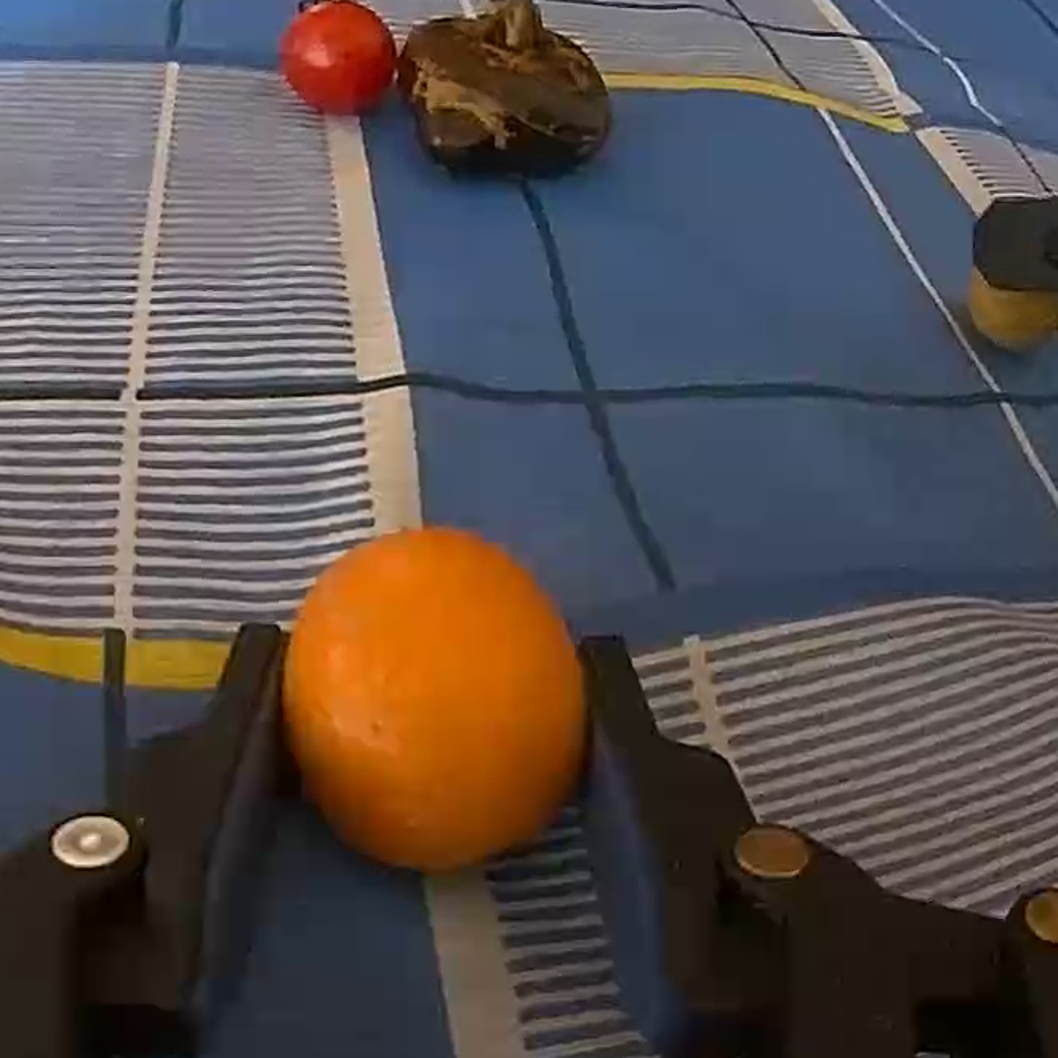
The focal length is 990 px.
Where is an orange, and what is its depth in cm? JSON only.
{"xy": [429, 671], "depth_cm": 10.4}
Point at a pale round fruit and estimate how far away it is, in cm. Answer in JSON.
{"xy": [1007, 317], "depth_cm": 18.7}
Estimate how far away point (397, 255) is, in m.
0.18
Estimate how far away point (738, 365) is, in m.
0.18
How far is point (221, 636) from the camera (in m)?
0.13
